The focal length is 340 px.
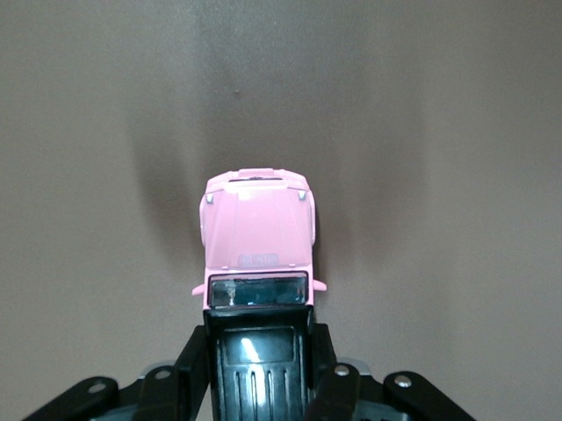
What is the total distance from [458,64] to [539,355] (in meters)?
0.16

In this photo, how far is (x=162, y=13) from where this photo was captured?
0.497 ft

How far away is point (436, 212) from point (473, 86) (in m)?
0.06

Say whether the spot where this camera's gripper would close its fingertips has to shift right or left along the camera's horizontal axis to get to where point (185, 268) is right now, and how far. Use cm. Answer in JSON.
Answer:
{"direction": "left", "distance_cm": 4.0}

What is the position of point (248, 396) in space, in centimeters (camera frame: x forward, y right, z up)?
(13.2, -1.4, -7.2)

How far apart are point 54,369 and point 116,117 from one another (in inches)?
5.47

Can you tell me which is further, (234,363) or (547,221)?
(547,221)

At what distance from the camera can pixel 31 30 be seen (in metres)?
0.15

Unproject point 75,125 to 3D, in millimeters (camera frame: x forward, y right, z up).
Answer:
(159, -98, 42)

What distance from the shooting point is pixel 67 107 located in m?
0.16

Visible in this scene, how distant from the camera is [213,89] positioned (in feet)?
0.52

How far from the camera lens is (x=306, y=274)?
0.14 meters

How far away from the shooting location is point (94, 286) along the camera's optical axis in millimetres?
174

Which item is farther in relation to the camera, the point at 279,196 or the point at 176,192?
the point at 176,192

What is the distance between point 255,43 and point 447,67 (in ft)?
0.30

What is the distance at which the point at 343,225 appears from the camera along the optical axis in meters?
0.17

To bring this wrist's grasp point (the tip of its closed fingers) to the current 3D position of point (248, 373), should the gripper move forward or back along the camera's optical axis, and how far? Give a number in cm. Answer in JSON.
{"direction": "back", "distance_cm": 3.2}

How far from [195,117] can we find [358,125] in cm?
7.8

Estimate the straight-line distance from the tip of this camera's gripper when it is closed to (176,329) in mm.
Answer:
49

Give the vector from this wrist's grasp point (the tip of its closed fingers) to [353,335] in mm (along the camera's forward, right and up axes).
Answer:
(18, 48, -3)

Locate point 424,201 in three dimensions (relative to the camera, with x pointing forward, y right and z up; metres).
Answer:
(0.169, 0.070, 0.007)

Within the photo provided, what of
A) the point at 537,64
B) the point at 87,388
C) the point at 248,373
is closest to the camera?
the point at 87,388

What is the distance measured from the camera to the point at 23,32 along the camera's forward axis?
5.95 inches

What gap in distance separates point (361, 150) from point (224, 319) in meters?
0.10

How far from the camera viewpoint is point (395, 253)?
17.4 centimetres

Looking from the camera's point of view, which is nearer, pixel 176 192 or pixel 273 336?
pixel 273 336

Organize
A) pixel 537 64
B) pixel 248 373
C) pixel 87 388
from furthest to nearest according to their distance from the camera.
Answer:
pixel 537 64
pixel 248 373
pixel 87 388
